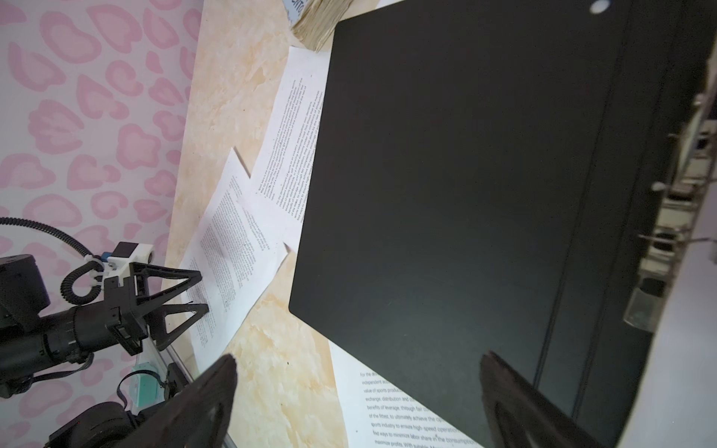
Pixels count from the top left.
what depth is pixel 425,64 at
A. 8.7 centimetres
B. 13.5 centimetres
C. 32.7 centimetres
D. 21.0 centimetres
D.
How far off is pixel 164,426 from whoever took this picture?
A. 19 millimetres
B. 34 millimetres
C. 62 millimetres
C.
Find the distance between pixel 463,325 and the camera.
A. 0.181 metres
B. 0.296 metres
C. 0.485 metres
A.
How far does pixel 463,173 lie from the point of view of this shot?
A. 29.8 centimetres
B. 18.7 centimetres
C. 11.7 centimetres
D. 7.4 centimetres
B.
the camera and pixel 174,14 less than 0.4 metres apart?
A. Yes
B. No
B.
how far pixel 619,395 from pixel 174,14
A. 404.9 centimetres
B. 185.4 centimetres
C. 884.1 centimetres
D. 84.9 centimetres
D.
